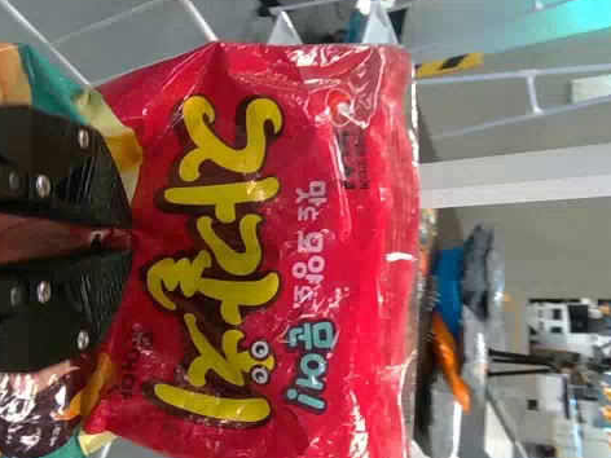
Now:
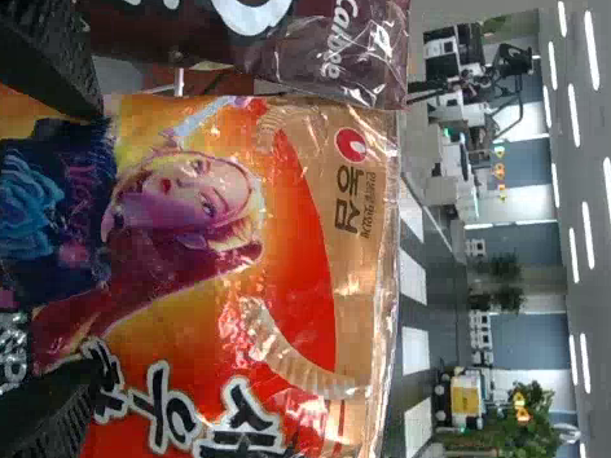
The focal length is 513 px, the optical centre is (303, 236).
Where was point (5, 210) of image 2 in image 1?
out of view
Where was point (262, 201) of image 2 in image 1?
out of view
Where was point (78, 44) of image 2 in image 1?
moved
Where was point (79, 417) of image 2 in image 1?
on the gripper
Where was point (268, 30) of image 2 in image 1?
out of view
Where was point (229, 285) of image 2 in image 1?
out of view
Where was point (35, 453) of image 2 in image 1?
on the gripper
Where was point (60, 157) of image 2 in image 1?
out of view
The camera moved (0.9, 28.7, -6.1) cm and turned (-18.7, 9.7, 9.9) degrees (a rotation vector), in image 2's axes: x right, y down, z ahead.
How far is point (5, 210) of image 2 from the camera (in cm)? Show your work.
Match in image 1: out of view, so can't triangulate
Depth by eye: about 15.5 cm
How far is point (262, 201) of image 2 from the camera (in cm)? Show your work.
Match in image 1: out of view, so can't triangulate
Depth by eye: about 15.5 cm
